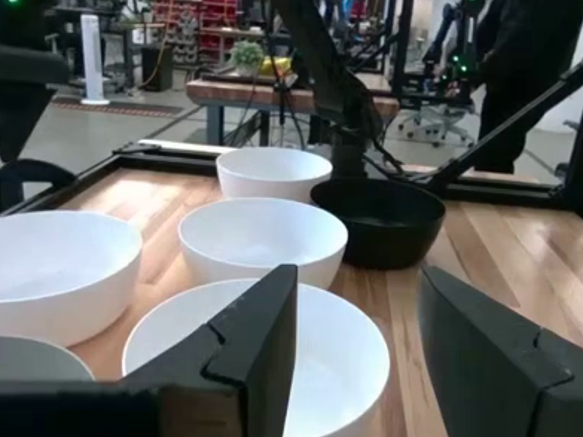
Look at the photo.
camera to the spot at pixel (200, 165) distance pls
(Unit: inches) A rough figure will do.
31
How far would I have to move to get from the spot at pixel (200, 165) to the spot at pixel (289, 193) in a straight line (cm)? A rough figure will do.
25
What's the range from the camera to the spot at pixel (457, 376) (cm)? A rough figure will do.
8
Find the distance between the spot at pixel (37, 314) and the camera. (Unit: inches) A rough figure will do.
14
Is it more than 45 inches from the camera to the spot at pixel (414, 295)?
No.
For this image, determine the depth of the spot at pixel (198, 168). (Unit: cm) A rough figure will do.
80
